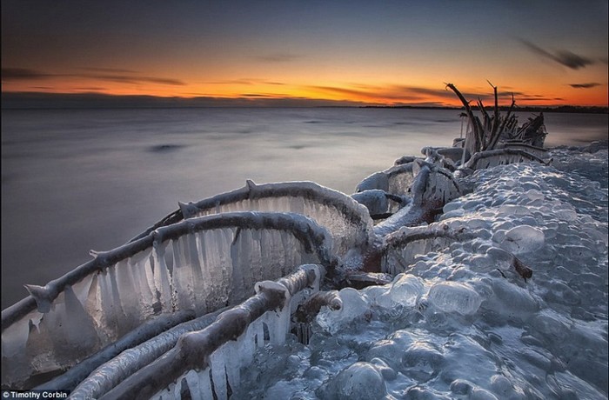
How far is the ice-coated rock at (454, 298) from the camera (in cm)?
224.6
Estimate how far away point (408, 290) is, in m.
2.355
